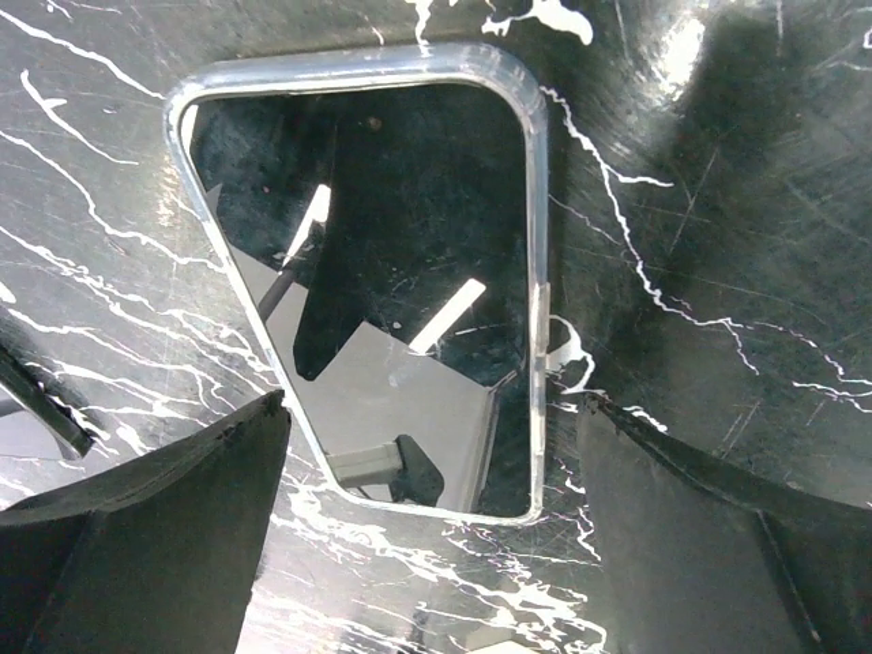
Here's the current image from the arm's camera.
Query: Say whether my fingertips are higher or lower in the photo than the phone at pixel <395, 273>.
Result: Lower.
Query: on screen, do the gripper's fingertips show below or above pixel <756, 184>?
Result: Below.
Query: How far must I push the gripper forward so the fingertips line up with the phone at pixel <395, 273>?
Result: Around 0.5 inches.
